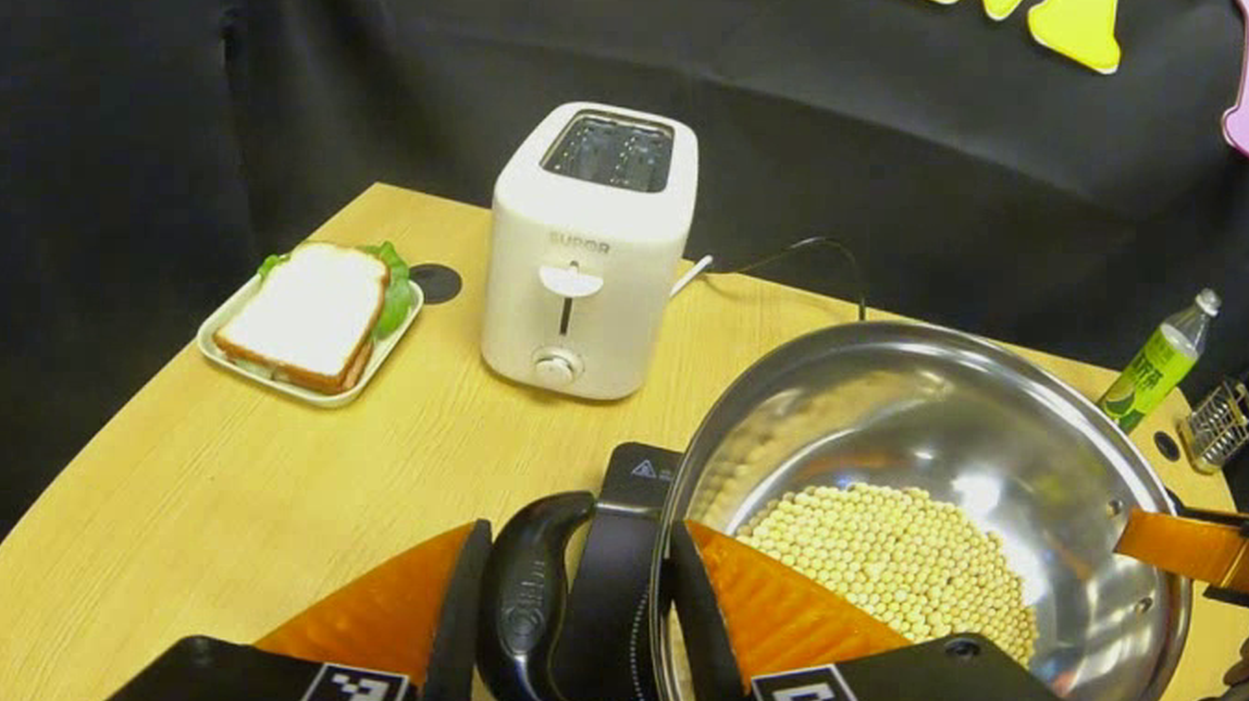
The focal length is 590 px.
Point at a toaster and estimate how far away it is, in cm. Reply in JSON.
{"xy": [589, 250], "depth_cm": 33.3}
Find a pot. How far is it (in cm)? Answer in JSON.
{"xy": [955, 491], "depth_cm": 22.8}
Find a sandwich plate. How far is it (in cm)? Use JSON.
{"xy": [317, 324], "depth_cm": 36.3}
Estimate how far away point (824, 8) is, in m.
0.509
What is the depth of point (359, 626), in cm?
8.7
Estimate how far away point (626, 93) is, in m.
0.583
